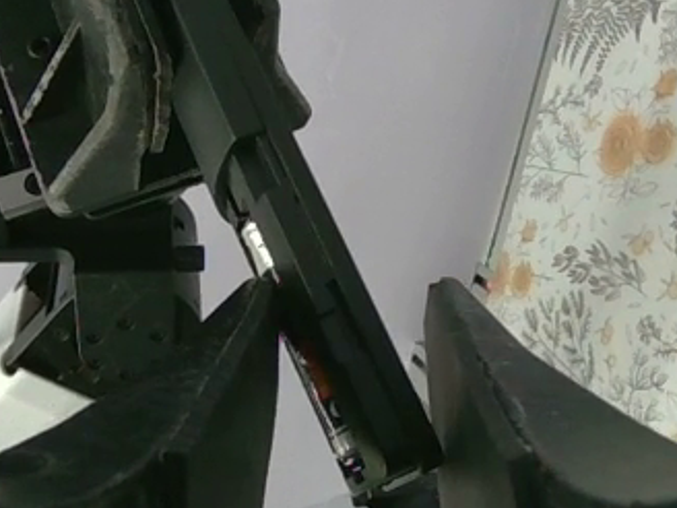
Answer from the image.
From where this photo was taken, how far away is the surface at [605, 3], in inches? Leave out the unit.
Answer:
25.4
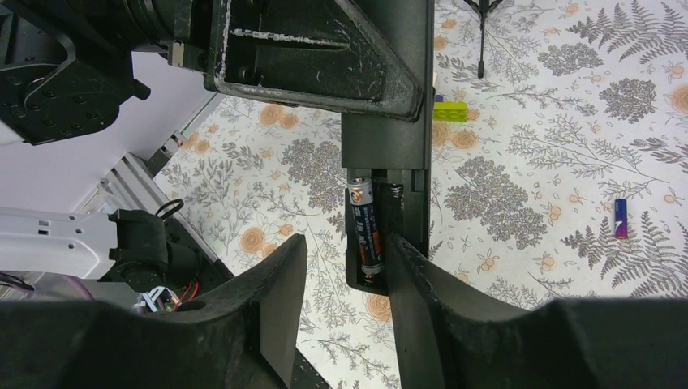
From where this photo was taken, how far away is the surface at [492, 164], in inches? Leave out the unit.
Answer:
17.5
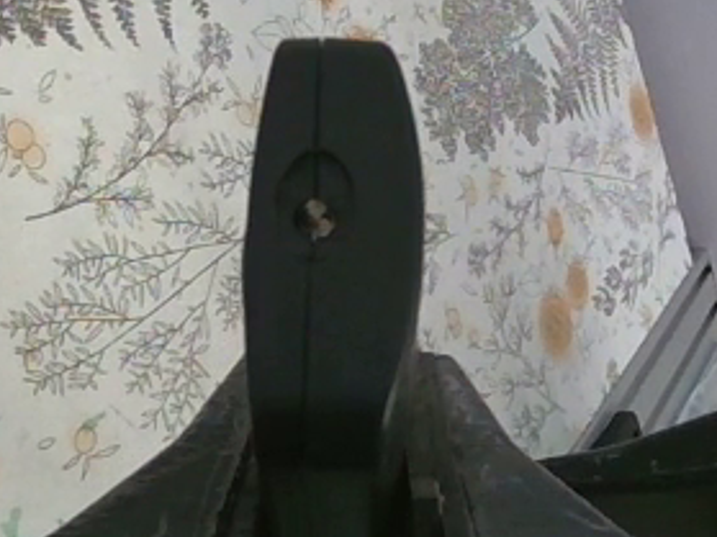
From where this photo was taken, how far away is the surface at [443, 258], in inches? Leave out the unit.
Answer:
20.4
